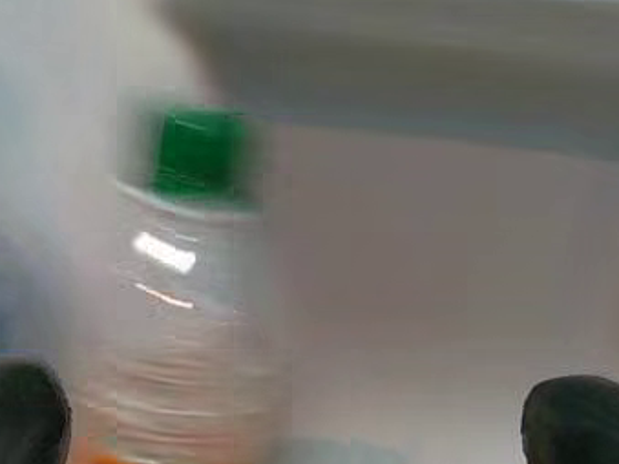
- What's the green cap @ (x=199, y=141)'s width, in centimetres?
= 2.3
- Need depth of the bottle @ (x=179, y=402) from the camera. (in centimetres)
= 20.3
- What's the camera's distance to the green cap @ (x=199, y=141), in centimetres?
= 18.5
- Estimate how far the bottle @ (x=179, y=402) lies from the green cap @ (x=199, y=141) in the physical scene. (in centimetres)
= 6.9
